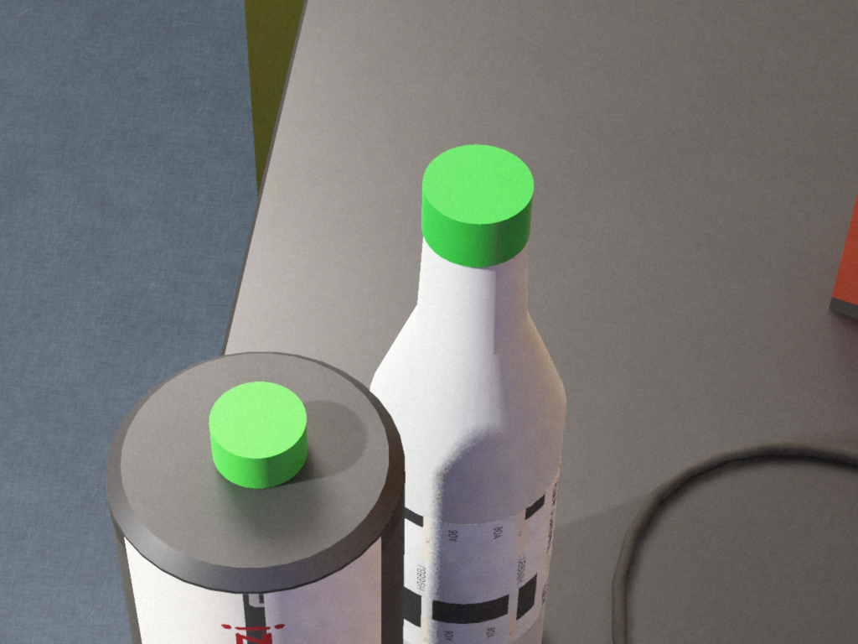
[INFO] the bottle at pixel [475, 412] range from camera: 59.0 centimeters
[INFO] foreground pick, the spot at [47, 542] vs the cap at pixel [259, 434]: the cap at pixel [259, 434]
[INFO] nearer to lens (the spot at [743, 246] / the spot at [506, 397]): the spot at [506, 397]
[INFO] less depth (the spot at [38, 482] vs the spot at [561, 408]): the spot at [561, 408]
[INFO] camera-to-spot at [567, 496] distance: 76.7 centimeters
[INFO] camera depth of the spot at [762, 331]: 82.2 centimeters
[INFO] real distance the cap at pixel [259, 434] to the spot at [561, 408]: 14.7 centimeters
